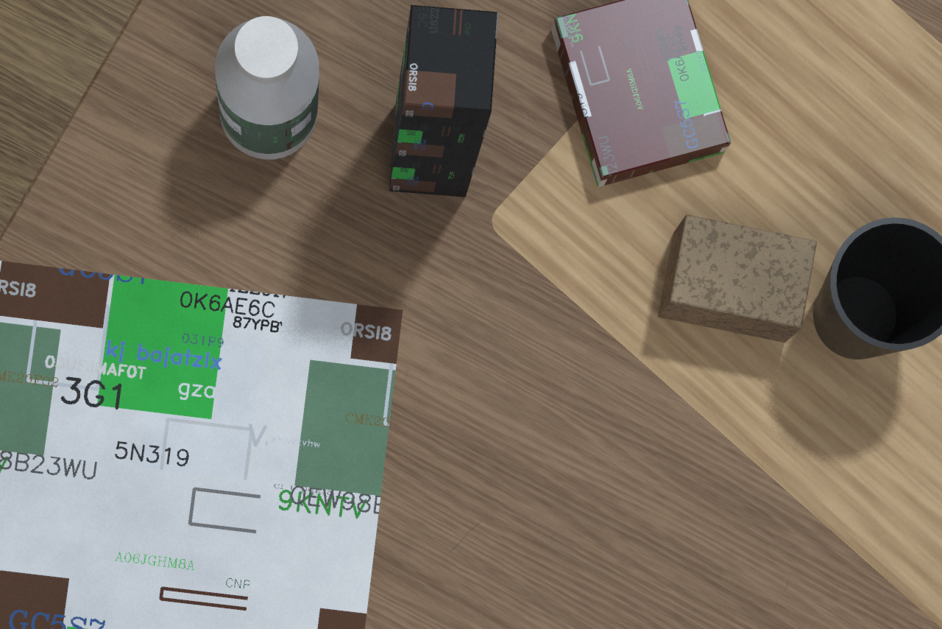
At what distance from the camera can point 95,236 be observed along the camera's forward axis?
1560 mm

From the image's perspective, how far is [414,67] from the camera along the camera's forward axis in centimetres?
137.0

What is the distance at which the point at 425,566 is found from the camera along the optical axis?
154.5cm

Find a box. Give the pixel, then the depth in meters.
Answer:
[737, 278], 1.521 meters

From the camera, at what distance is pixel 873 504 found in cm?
156.3

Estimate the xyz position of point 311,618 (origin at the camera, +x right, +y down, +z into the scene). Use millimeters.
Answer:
(-81, 154, 1537)

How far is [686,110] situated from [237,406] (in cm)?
27.7

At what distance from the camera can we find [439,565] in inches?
60.84

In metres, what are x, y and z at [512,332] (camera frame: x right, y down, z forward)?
(0.022, 0.009, 1.565)

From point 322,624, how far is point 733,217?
0.301 metres

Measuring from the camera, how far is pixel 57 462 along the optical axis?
1.542 m

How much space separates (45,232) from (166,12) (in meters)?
0.132

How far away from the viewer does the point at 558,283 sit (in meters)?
1.570

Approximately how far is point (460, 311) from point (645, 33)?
0.173 metres

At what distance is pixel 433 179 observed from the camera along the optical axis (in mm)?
1533
